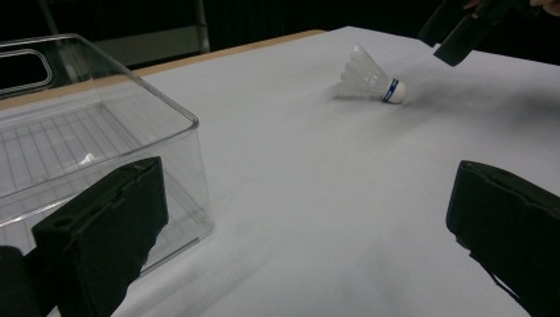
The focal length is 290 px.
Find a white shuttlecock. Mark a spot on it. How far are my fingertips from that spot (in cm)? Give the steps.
Where the fingertips would meet: pixel (304, 177), depth ≈ 11.4 cm
White shuttlecock: pixel (366, 82), depth ≈ 33.7 cm
Forward = object depth - fingertip depth = 33.7 - 11.4 = 22.3 cm
Right of the fingertips ≈ 9.2 cm
Down from the fingertips ≈ -9.7 cm
Distance = sqrt(forward^2 + right^2 + down^2) = sqrt(22.3^2 + 9.2^2 + (-9.7)^2) = 26.0 cm
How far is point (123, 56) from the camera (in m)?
1.617
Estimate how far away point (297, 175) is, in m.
0.233
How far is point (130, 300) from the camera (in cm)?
14.9
